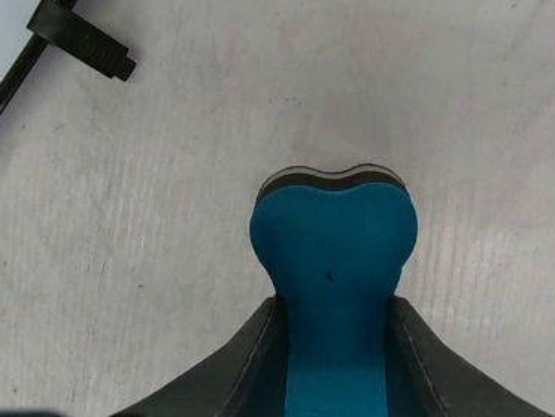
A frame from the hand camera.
As seen in the photo, which lies farther from the camera: the spot at pixel (317, 290) or the spot at pixel (185, 204)? Answer: spot at pixel (185, 204)
So how far away from us is the spot at pixel (549, 8) in this picture? Report lengths in metres. Leave out the unit. Answer: 0.229
Please tell me the depth of the spot at pixel (472, 223) as seen from the camera. Report lengths in metres. Leave out the unit. Answer: 0.227
